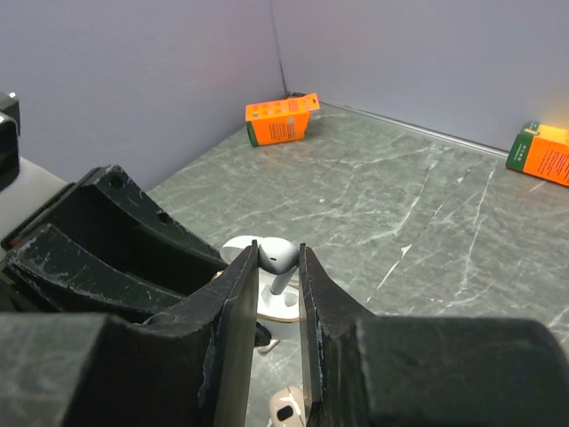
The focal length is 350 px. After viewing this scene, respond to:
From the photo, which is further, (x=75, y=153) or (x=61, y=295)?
(x=75, y=153)

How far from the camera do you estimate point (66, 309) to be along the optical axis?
0.536 feet

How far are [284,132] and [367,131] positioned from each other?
0.614 feet

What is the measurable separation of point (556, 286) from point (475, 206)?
16.7cm

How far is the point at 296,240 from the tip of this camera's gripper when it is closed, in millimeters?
437

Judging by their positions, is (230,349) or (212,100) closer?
(230,349)

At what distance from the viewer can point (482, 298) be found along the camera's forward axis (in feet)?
1.528

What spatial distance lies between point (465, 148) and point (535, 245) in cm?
25.3

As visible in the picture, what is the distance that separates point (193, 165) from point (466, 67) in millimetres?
585

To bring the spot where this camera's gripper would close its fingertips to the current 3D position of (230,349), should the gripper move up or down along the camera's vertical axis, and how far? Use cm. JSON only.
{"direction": "down", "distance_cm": 1.7}

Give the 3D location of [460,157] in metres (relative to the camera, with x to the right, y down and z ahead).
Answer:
(0.331, -0.106, 0.676)

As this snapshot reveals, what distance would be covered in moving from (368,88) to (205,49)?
375 mm

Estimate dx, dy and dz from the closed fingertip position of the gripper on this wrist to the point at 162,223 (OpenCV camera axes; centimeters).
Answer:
(-6.9, -1.1, 5.2)

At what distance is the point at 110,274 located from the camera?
16.8 centimetres

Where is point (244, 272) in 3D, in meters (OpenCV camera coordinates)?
(-0.015, 0.020, 0.115)

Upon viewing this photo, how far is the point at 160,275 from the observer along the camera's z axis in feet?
0.717

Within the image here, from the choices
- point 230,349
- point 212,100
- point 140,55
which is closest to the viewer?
point 230,349

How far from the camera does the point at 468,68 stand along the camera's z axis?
25.30 inches

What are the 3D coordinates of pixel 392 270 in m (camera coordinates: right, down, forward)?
(0.150, 0.088, 0.517)

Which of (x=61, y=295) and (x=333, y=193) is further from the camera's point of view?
(x=333, y=193)

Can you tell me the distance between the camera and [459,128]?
730 millimetres

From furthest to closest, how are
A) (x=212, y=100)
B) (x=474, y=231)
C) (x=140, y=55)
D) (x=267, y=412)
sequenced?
1. (x=212, y=100)
2. (x=140, y=55)
3. (x=474, y=231)
4. (x=267, y=412)

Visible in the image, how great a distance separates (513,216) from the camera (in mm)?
556

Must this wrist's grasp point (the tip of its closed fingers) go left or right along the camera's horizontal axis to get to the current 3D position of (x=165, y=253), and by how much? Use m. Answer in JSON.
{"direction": "left", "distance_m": 0.067}

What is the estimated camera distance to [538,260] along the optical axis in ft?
1.622

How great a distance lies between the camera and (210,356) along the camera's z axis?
2.83 inches

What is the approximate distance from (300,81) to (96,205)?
32.74 inches
